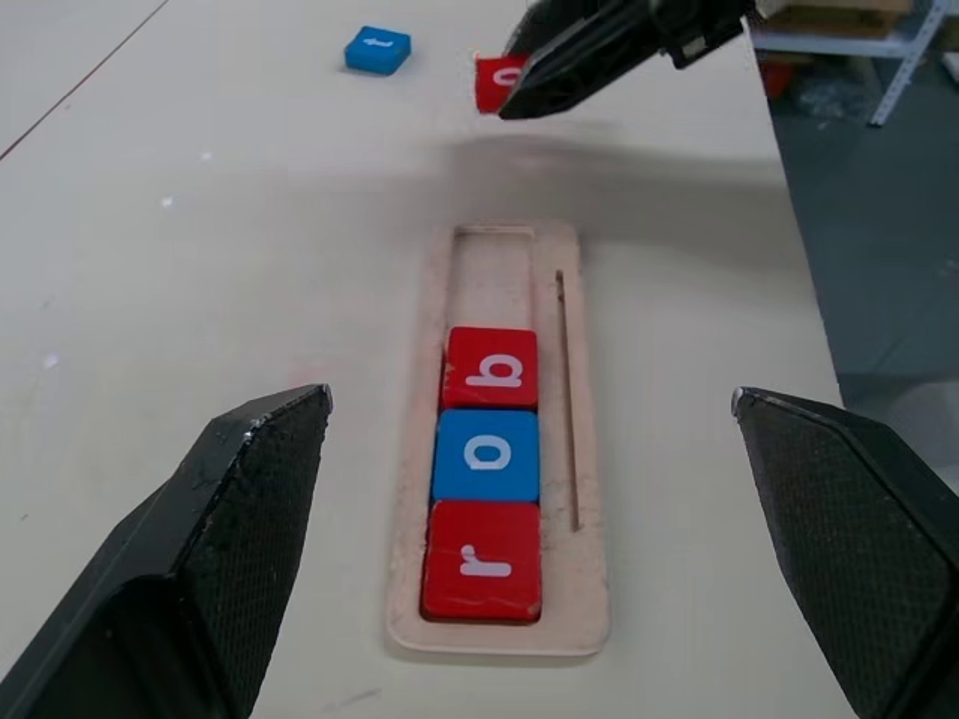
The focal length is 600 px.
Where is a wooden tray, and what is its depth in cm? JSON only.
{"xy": [501, 273], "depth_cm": 23.2}
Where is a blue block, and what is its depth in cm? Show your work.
Position in the image: (487, 448)
Edge pixels: (435, 455), (538, 455)
Apparent size = 538 − 435 = 103 px
Physical size ≈ 3.1 cm
Depth = focal length × physical size ÷ apparent size = 600 × 3.1 ÷ 103 = 18.1 cm
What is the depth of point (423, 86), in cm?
32.6
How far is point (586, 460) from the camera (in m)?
0.181
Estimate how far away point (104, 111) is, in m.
0.311
